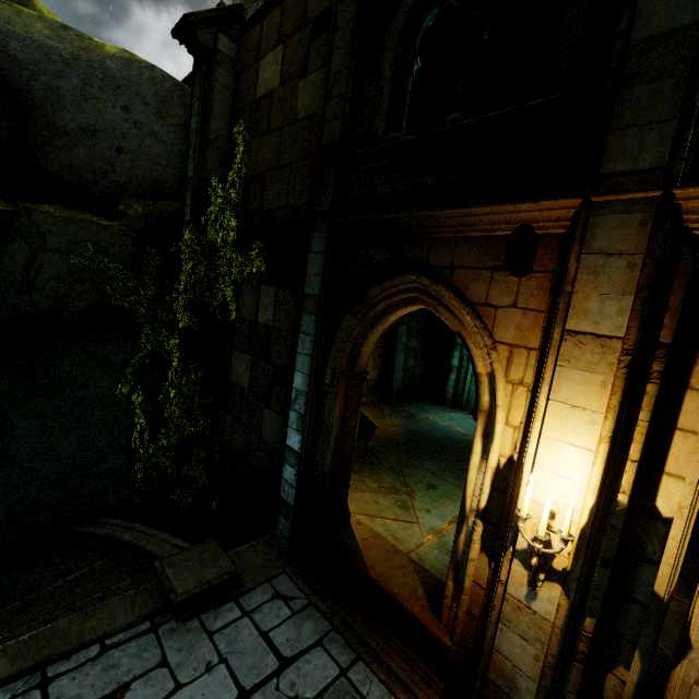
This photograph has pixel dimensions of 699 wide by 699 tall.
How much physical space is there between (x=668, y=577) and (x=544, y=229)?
10.3 ft

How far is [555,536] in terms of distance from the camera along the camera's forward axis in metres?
3.08

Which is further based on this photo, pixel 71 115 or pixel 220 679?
pixel 71 115

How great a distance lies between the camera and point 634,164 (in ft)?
8.96

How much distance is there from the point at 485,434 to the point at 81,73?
12043mm

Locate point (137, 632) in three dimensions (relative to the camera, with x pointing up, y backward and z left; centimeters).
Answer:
(-355, -438, 266)

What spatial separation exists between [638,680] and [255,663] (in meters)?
3.94

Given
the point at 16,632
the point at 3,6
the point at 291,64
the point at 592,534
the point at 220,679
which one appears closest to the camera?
the point at 592,534

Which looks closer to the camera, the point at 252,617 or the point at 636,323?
the point at 636,323

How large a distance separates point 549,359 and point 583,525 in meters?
1.41

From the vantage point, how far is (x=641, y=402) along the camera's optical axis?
9.20ft

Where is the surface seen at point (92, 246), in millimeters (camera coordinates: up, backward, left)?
(2362, -8000, 5887)

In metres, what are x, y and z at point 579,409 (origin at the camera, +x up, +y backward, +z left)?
(-0.51, -2.99, -1.96)

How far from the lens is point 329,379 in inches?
216

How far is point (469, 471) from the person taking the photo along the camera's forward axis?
12.7ft

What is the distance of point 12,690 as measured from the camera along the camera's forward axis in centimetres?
363

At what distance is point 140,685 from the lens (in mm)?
3834

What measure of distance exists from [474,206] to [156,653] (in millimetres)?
6262

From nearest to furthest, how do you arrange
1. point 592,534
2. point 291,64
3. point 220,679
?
point 592,534
point 220,679
point 291,64

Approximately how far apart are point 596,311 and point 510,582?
2.66 meters

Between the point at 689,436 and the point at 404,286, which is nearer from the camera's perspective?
the point at 689,436

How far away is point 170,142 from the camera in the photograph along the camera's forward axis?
9.52 metres

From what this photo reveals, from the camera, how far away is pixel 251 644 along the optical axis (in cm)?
443
